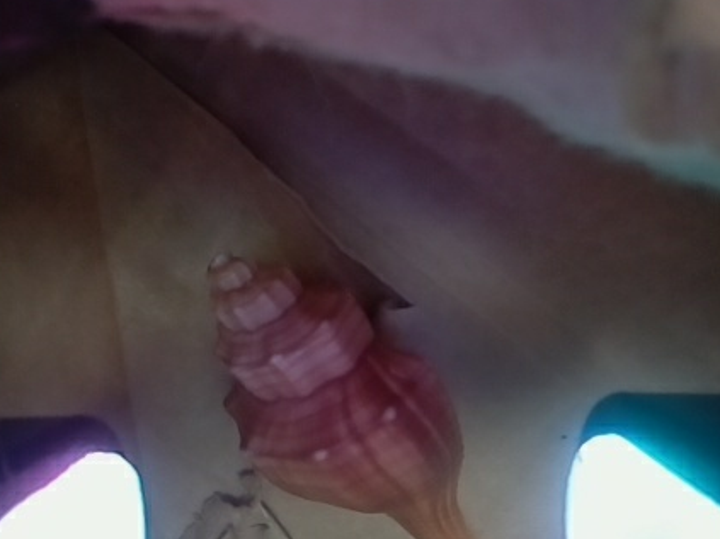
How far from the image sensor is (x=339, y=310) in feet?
0.289

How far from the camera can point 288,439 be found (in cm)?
8.5

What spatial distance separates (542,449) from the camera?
0.114 metres

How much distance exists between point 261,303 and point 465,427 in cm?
5.3

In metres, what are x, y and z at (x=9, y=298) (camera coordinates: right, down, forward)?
(-0.068, 0.006, 0.103)

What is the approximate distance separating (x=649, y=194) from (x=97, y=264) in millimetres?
105

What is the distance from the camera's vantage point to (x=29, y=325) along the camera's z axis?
0.341 ft

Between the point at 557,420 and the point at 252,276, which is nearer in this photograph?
the point at 252,276

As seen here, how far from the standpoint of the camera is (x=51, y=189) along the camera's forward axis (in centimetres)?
10.2

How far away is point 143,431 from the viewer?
10.7 cm

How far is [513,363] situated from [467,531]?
3.5 cm

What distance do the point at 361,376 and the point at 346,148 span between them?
42 mm

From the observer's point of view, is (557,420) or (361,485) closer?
(361,485)

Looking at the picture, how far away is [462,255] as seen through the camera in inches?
4.22

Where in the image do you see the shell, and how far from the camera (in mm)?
(339, 408), 85 mm

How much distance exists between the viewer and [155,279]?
105mm

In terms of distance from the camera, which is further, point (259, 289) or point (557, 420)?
point (557, 420)

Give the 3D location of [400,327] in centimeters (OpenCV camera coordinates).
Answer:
(0.8, 1.1, 10.8)
